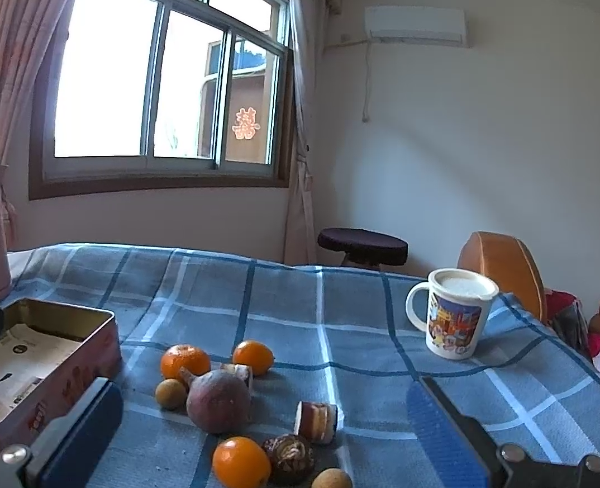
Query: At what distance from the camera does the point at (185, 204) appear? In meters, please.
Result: about 1.74 meters
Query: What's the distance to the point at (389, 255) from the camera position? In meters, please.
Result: about 2.16 meters
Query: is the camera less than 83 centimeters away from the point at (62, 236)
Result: no
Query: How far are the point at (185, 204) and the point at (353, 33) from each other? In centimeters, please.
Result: about 205 centimeters
